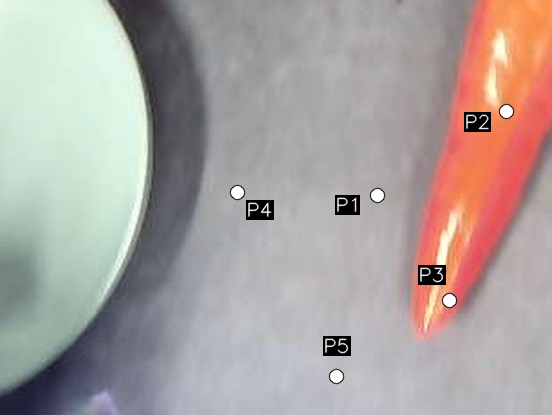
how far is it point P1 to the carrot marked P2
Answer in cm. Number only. 6.7
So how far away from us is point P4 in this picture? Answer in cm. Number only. 34.2
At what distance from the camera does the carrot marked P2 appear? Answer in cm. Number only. 26.6
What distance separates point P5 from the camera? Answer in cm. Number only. 31.1
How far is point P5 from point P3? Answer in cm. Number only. 6.0
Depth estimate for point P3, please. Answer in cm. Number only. 27.9
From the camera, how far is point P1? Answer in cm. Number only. 31.5
